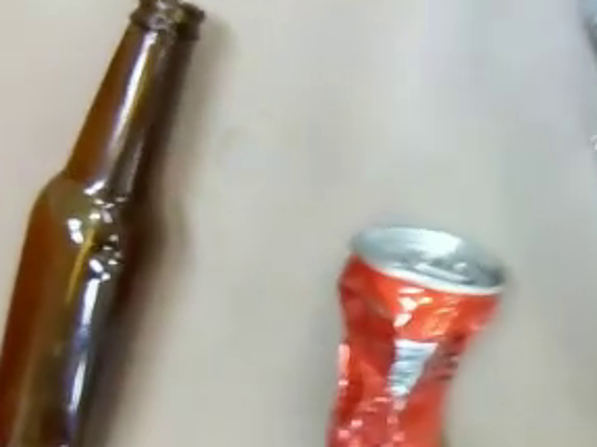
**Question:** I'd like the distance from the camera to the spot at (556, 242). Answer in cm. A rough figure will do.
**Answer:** 25 centimetres.

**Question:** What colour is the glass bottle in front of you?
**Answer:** The glass bottle is brown.

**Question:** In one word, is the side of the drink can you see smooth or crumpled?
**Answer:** Crumpled

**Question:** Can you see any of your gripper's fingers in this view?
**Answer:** No, none of my gripper's fingers are visible.

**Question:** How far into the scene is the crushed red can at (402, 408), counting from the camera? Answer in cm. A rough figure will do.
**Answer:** 23 centimetres.

